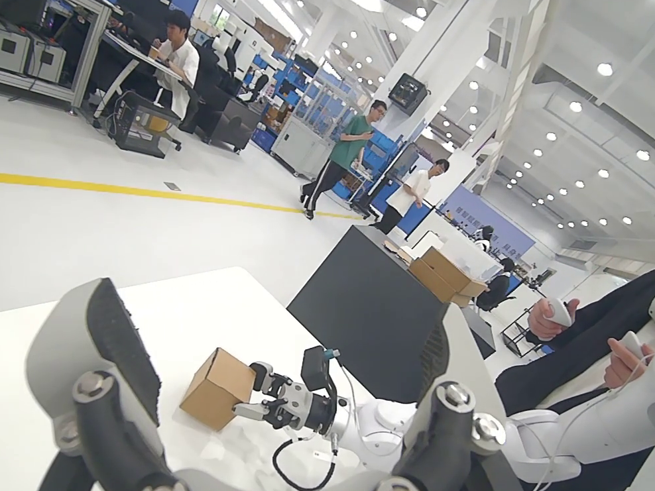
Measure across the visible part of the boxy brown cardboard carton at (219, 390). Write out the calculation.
True size ≈ 11.5 cm
Endpoints: (198, 420), (240, 362)
Size in the image = √((240 - 198)² + (420 - 362)²) = 72 px
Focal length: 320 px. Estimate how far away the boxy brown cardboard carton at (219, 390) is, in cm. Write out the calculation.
Distance from the camera = focal length · true size / size in the image = 320 · 11.5 / 72 = 51.1 cm
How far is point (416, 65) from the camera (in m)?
4.37
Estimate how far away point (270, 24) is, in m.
6.11
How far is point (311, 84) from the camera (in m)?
5.53
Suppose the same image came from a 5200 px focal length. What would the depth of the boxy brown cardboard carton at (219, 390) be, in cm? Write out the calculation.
Distance from the camera = focal length · true size / size in the image = 5200 · 11.5 / 72 = 830.6 cm
